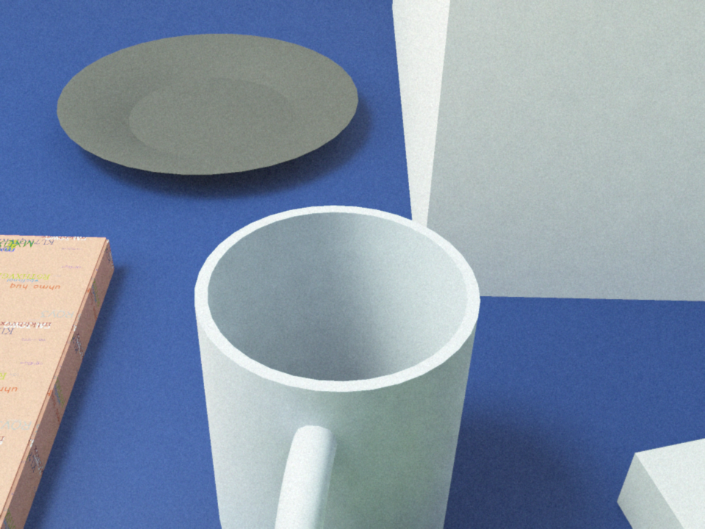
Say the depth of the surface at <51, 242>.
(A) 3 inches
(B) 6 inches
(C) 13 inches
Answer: C
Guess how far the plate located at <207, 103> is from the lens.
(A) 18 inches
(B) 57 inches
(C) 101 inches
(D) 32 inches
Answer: A
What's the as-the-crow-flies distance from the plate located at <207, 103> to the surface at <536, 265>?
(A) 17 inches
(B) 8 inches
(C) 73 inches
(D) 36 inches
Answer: B
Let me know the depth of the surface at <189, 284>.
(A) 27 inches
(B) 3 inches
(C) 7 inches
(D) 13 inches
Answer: D
